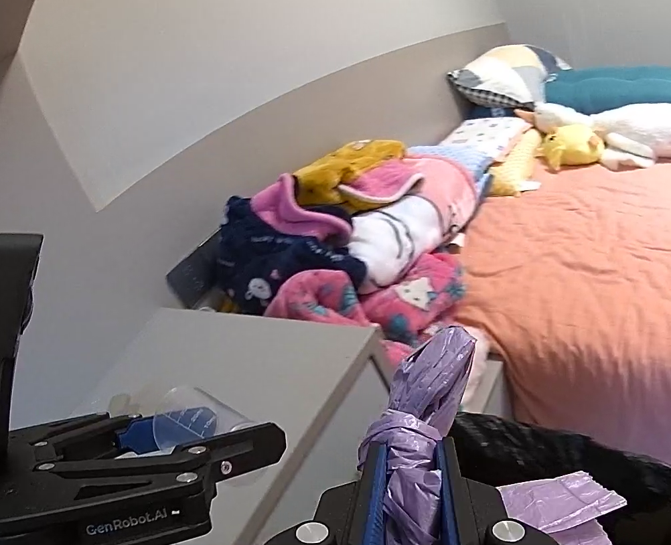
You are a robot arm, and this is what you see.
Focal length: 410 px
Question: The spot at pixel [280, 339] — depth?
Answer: 45.2 centimetres or so.

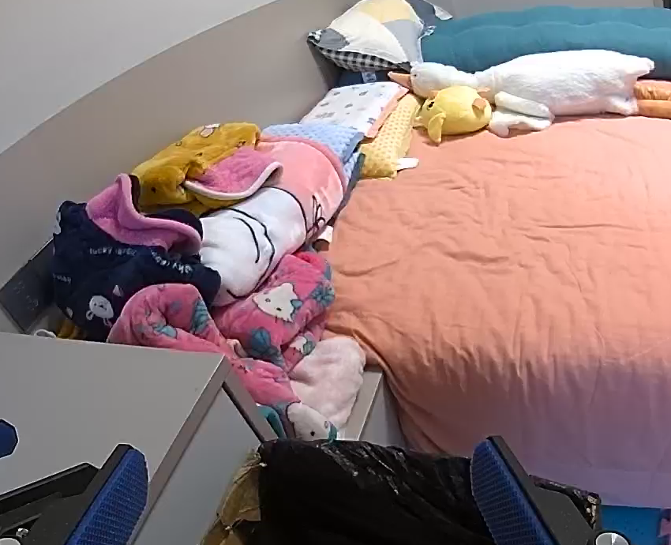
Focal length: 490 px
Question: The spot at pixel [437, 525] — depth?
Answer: 37.1 centimetres or so.

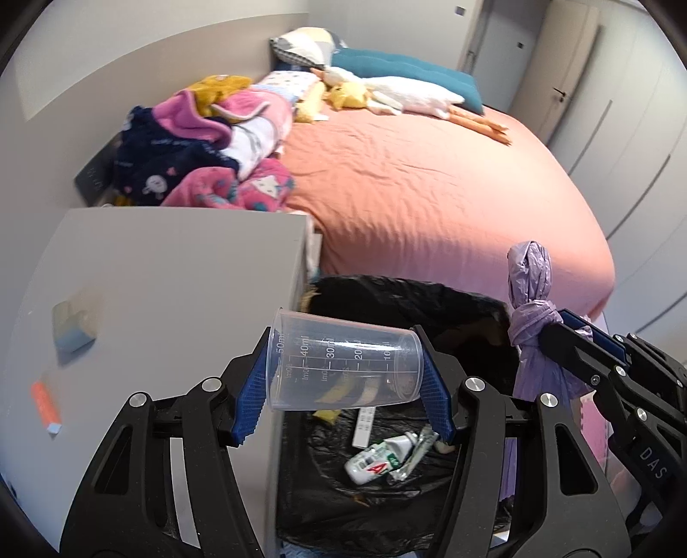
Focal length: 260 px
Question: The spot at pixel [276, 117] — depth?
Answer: 68.6 centimetres or so.

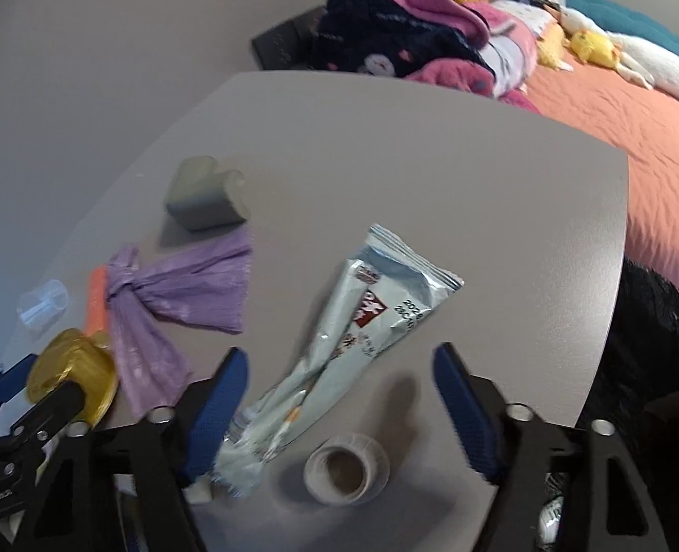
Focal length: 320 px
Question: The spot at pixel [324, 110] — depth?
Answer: 25.6 centimetres or so.

